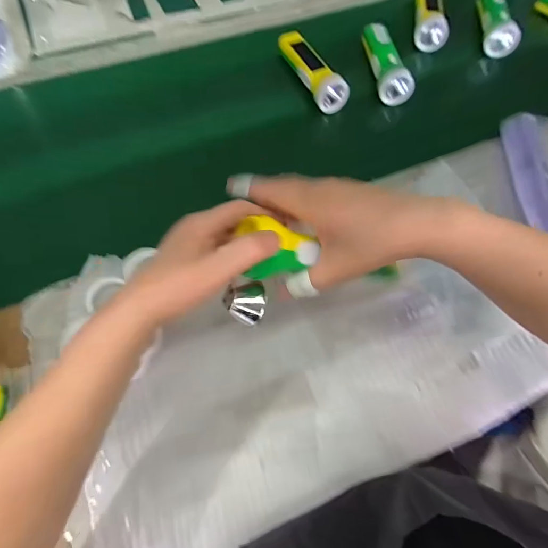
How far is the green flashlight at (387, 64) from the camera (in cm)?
57.7
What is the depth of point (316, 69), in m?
0.544
